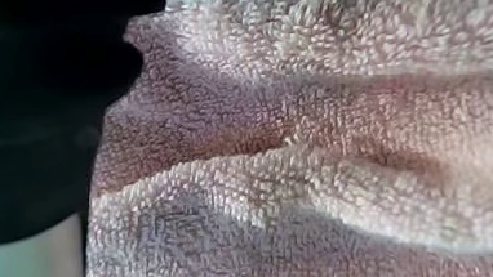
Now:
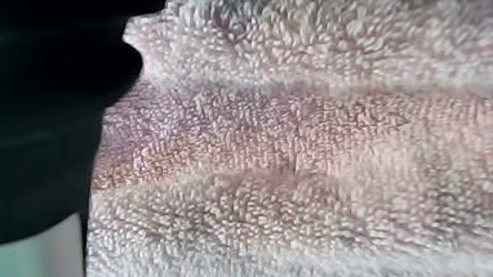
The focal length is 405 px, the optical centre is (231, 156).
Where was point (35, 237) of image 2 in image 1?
on the gripper
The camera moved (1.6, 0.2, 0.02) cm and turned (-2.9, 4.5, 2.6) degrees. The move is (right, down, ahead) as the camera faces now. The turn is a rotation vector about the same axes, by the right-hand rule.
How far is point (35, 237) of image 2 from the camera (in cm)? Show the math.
Same point in image 1: it moves with the camera, so can't triangulate
Depth: about 6.9 cm
